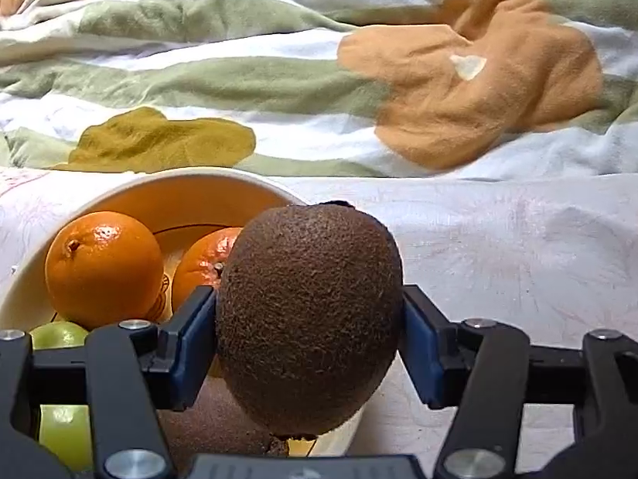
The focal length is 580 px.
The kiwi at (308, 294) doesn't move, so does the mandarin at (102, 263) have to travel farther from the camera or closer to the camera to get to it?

closer

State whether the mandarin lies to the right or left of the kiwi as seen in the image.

left

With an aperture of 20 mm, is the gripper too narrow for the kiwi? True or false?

true

